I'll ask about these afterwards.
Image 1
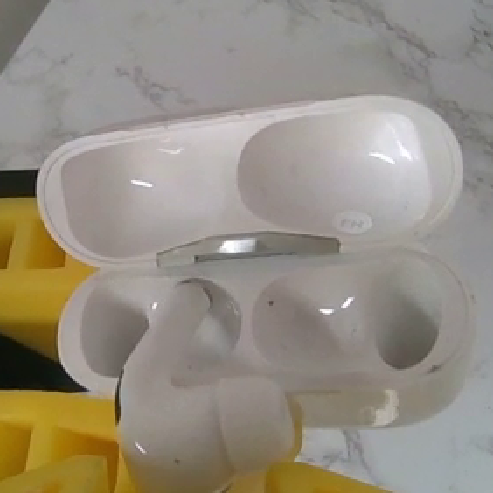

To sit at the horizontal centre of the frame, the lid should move left.
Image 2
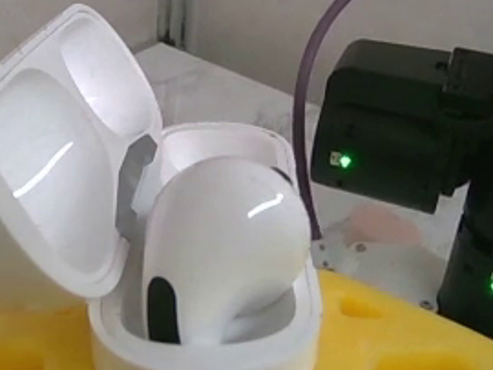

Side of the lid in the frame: left.
